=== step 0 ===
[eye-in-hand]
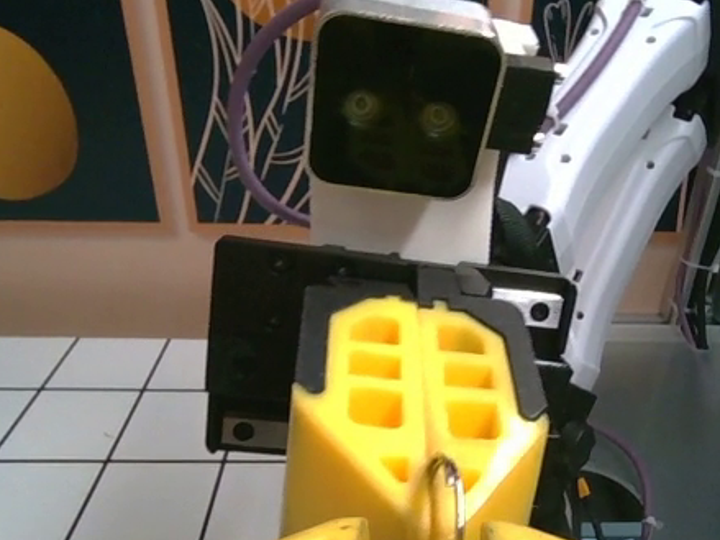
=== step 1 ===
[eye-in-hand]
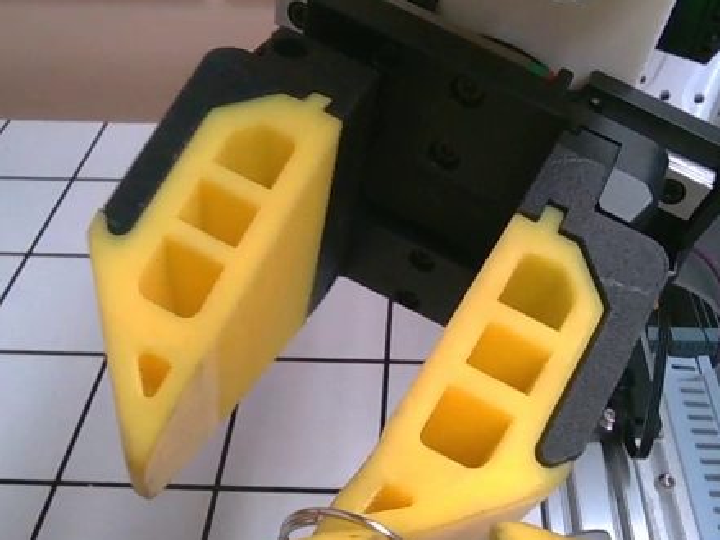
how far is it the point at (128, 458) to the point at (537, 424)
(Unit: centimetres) 5.8 cm.
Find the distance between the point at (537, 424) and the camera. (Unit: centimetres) 9.2 cm.
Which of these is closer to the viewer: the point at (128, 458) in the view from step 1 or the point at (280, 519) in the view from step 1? The point at (128, 458) in the view from step 1.
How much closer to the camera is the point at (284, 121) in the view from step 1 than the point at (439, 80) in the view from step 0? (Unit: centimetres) 3.5 cm.
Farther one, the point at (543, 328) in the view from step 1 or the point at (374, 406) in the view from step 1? The point at (374, 406) in the view from step 1.
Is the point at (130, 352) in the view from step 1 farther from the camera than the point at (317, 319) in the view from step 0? No.
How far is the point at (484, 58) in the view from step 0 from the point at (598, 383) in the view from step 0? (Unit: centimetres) 57.8 cm.
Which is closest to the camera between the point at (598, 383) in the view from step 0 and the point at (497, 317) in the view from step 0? The point at (497, 317) in the view from step 0.
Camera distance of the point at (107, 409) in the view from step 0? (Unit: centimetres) 62.9 cm.
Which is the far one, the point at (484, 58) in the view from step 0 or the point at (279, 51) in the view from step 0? The point at (279, 51) in the view from step 0.
